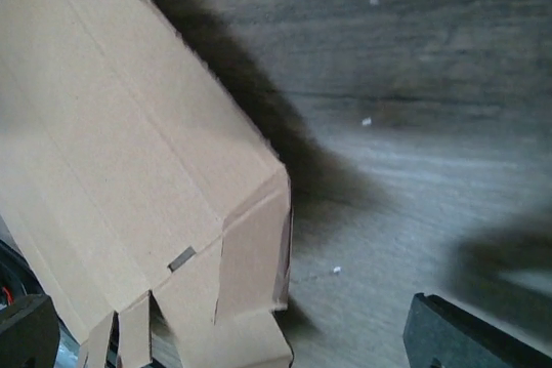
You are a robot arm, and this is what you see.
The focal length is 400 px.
Compute the distance from the fingertips to the paper box at column 105, row 164. It may not be in the frame, in which case answer 'missing'.

~12.9 cm

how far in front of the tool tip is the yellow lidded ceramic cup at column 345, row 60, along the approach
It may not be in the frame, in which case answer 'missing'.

missing

